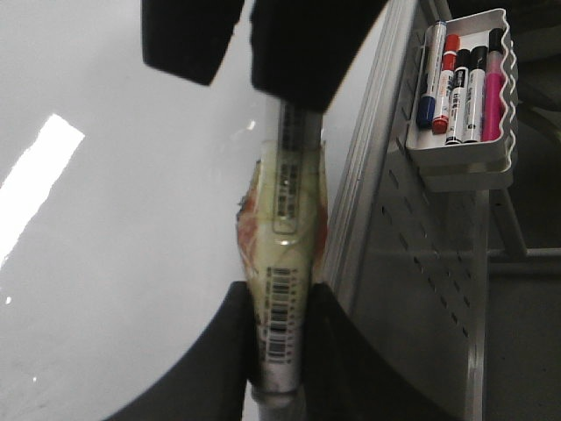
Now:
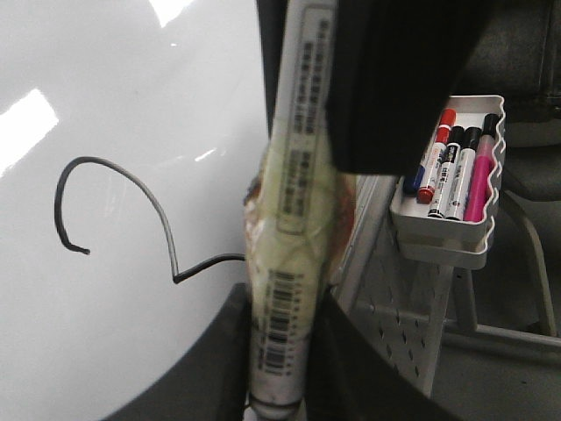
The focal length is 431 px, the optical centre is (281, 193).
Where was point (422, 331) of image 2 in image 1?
[465, 262]
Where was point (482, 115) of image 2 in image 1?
[486, 32]
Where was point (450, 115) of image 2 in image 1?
[453, 40]
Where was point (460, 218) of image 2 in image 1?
[478, 140]
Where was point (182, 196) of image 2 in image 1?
[188, 163]
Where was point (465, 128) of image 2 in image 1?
[470, 49]
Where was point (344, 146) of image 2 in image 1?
moved
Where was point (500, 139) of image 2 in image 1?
[507, 53]
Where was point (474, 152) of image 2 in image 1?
[483, 71]
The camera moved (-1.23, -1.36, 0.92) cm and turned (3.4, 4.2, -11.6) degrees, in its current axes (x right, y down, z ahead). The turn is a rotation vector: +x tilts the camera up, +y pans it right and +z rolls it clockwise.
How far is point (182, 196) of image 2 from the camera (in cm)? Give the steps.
Same point in image 1: (188, 163)
Lens distortion: small
Corrected for the turn = (188, 163) rotated by (-3.4, -4.2, 11.6) degrees = (160, 167)
Disparity in y = 167 − 196 = -29 px
Pixels from centre = 167 − 193 = -26 px
Depth = (focal length × move down − pixels from centre × move ahead) ÷ disparity = (431 × (-1.36) − (-26) × 0.92) ÷ (-29) = (-586.16 − (-23.92)) ÷ (-29) = -562.24 ÷ (-29) = 19.4 cm
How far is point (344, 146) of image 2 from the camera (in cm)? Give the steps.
Same point in image 1: it moved, so can't triangulate
Depth ≈ 7.6 cm
